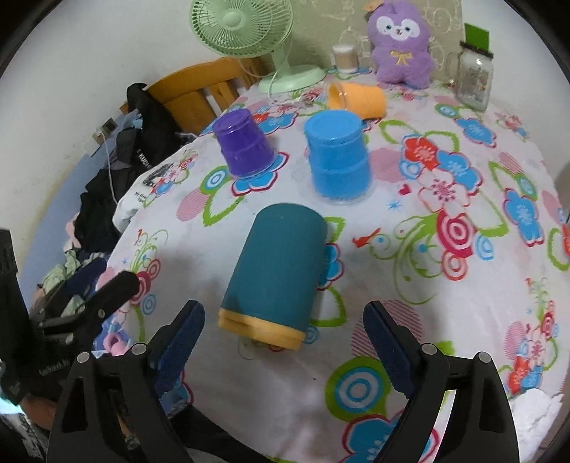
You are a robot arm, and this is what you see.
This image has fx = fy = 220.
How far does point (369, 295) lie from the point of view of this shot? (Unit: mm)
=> About 170mm from the camera.
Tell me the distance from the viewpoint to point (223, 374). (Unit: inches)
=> Point (223, 374) sits about 6.7in away.
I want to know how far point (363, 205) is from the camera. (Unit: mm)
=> 213mm from the camera.
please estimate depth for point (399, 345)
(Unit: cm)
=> I'd say 7.3cm.
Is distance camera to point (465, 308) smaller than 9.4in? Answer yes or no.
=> yes
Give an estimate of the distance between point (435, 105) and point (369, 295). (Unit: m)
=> Around 0.370m, point to point.
